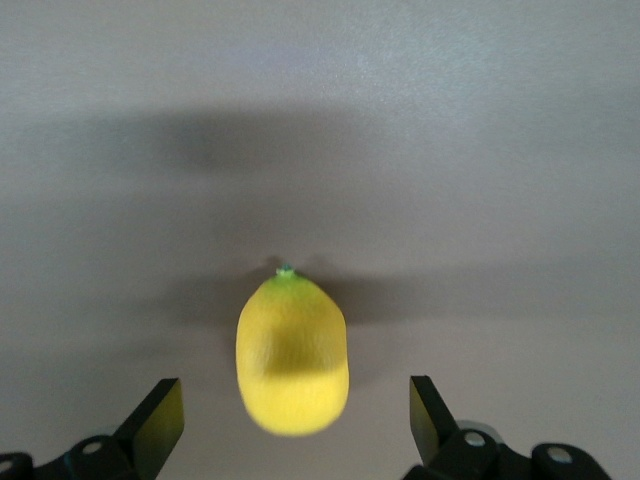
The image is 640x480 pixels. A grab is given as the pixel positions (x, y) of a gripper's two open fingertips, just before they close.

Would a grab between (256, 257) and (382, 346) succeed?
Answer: No

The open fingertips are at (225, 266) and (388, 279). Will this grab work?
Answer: No

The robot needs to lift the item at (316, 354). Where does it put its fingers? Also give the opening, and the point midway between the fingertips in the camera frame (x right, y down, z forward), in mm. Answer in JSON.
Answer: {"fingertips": [[217, 332], [371, 357]], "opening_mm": 80, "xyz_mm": [-14, 53, 200]}

